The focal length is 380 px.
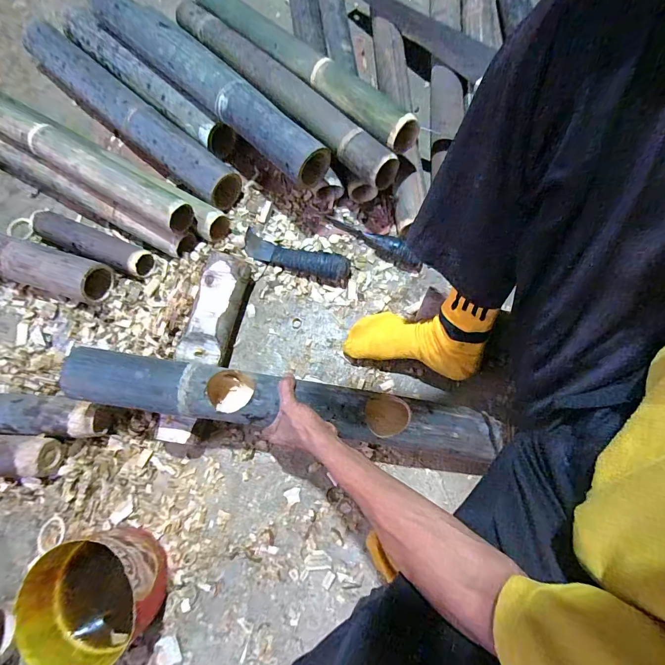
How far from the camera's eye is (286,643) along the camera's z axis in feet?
1.73

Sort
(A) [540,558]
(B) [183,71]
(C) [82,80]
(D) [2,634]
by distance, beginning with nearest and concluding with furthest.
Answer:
1. (A) [540,558]
2. (D) [2,634]
3. (B) [183,71]
4. (C) [82,80]

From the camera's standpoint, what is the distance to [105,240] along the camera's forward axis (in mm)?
655

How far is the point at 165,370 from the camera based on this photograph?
0.51 metres

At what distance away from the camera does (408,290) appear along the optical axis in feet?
2.17

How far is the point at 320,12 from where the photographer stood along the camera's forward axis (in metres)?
0.77

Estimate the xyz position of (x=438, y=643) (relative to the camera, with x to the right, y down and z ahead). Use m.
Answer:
(0.086, 0.252, 0.308)

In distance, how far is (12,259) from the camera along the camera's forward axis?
604 millimetres

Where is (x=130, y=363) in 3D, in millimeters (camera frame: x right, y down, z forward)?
(-272, 42, 510)

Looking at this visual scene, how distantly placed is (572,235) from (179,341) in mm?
553

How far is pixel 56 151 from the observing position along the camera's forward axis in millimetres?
629

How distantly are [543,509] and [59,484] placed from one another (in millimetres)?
647

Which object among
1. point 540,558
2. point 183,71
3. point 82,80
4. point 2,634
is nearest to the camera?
point 540,558

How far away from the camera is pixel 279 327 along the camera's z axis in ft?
2.15

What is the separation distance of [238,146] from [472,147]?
494 mm

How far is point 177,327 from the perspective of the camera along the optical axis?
2.045 feet

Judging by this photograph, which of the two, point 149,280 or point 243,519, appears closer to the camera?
point 243,519

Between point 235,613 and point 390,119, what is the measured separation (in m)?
0.76

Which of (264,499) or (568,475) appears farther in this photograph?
(264,499)

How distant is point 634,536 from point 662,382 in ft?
0.35

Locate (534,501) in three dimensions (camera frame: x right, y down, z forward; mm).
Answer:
(202, 169, 379)

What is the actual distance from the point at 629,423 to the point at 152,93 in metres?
0.88

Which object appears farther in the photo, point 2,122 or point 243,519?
point 2,122
